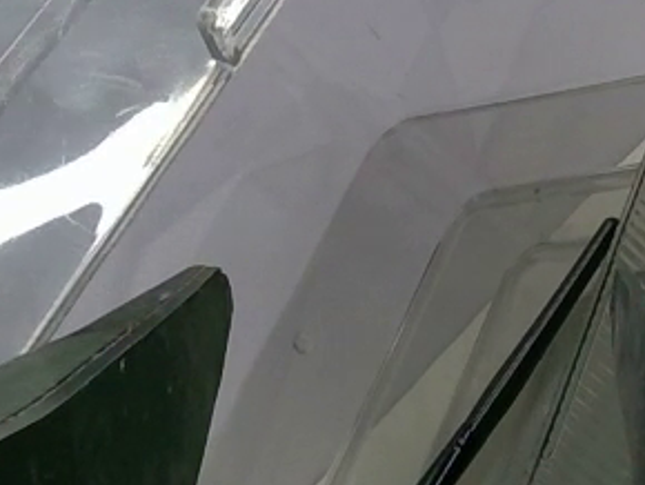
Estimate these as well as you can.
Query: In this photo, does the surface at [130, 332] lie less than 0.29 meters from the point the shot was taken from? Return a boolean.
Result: True
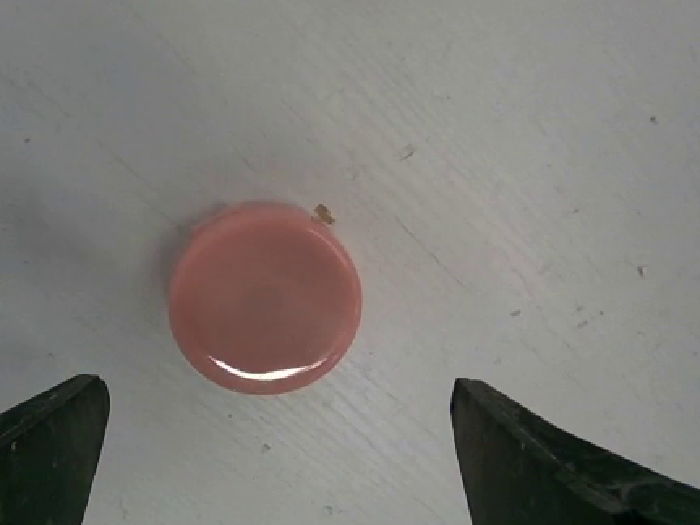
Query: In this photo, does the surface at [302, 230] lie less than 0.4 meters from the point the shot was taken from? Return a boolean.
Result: True
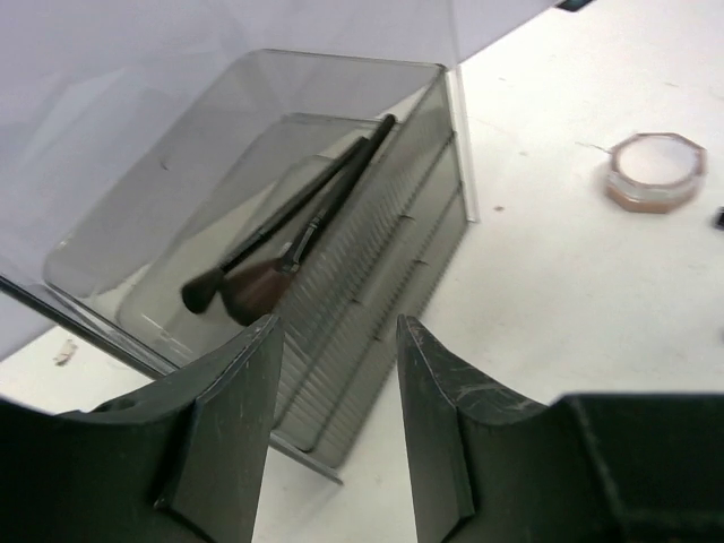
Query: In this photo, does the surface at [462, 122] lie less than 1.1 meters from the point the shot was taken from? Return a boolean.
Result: True
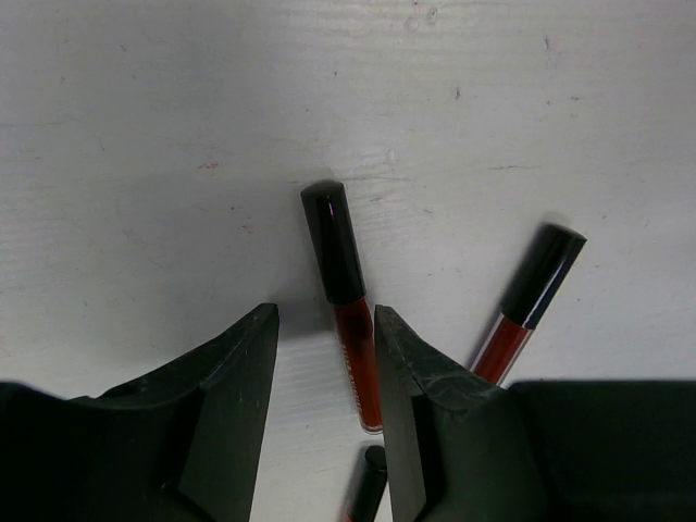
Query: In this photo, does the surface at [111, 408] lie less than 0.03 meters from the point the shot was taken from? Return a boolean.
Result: False
